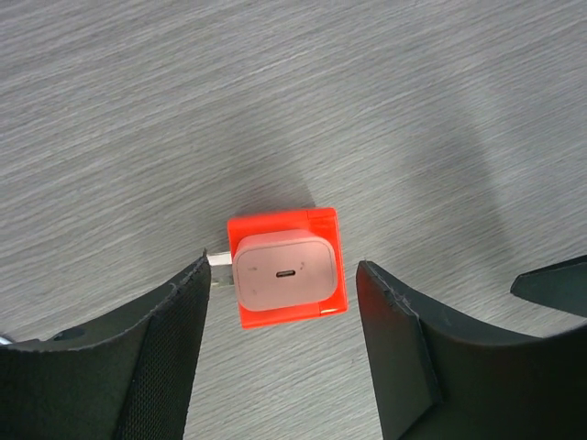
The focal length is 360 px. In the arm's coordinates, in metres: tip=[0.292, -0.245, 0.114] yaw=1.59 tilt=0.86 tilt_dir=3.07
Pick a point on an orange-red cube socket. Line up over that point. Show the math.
Orange-red cube socket: at (318, 220)
Where the gripper would land: (284, 262)
Error right in the picture ≈ 0.021 m
Error up in the picture ≈ 0.019 m
Picture right, in the arm's axes = (cos(yaw), sin(yaw)) = (cos(1.59), sin(1.59)) = (-0.019, 1.000)
Picture up, in the arm's axes = (-sin(yaw), cos(yaw)) = (-1.000, -0.019)
Move = error right · picture right + error up · picture up = 0.021 · (-0.019, 1.000) + 0.019 · (-1.000, -0.019) = (-0.019, 0.021) m
Target = tip + move = (0.292, -0.245) + (-0.019, 0.021) = (0.273, -0.224) m
Distance to move = √((-0.019)² + 0.021²) = 0.028 m
Already lined up (within 0.02 m)? 0.028 ≥ 0.02, so no
